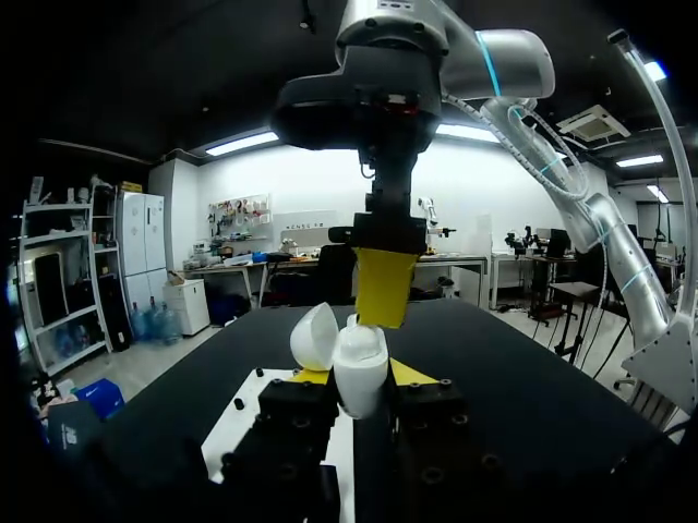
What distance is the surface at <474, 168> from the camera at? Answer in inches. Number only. 115.8
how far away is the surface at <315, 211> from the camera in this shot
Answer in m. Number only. 3.023
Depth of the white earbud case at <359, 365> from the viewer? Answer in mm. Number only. 83
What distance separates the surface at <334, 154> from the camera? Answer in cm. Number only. 295.3
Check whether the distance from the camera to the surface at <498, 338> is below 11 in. No
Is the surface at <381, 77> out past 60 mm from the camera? Yes
